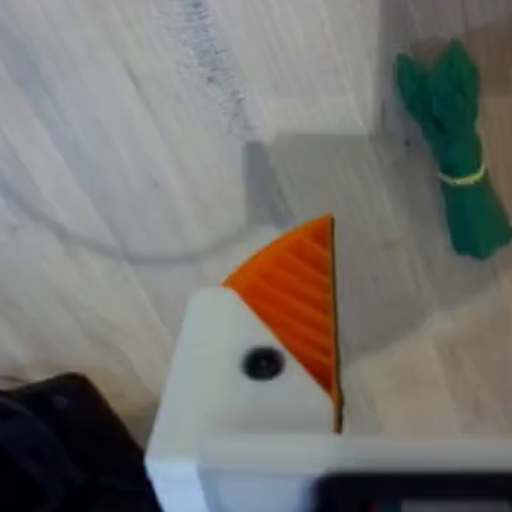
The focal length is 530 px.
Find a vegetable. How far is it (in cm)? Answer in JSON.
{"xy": [454, 167], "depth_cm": 24.1}
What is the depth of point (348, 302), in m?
0.281
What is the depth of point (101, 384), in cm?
30.1
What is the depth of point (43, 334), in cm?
29.0
